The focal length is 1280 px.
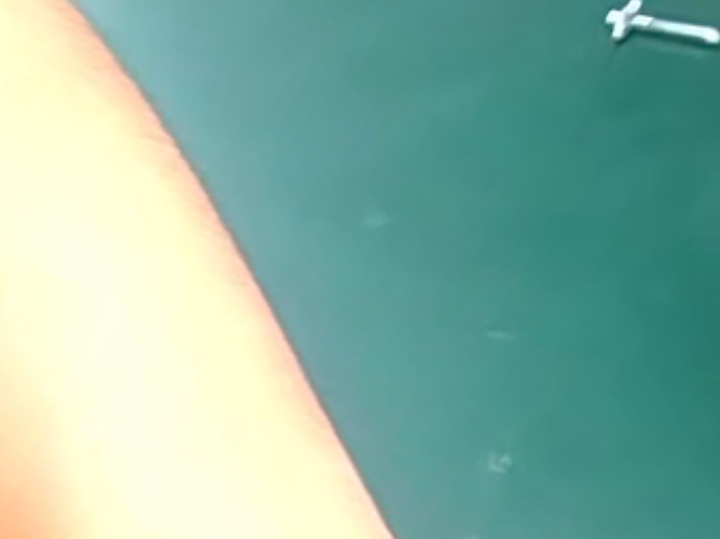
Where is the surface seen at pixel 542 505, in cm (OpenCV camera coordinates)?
(3.6, 4.6, 25.1)

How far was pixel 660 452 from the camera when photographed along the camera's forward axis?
0.853 feet

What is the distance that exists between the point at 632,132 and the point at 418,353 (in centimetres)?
9.6

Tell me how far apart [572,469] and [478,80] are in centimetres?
13.5

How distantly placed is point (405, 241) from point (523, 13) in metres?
0.104

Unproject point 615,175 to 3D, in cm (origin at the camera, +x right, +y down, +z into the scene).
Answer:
(6.3, -2.3, 32.0)

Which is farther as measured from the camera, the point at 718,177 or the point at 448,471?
the point at 718,177

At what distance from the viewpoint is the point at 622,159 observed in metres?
0.325

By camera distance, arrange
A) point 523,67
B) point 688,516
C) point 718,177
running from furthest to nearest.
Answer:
1. point 523,67
2. point 718,177
3. point 688,516

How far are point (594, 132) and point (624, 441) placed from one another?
10.2cm

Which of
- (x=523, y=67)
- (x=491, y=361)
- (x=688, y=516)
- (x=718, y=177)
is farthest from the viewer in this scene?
(x=523, y=67)

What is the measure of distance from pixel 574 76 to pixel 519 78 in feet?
0.053

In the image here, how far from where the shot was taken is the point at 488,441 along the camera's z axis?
0.264m

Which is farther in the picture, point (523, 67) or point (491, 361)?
point (523, 67)

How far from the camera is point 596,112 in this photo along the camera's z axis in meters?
0.344

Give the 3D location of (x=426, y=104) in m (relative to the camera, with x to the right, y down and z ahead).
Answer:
(0.018, -0.045, 0.351)

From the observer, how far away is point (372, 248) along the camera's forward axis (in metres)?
0.314

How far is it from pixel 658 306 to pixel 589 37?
0.108 m

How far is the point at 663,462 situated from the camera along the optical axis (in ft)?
0.849

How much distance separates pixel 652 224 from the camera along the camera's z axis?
30.7 cm

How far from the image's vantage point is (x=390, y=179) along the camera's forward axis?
0.330m

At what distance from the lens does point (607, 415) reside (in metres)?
0.268

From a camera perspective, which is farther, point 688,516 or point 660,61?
point 660,61
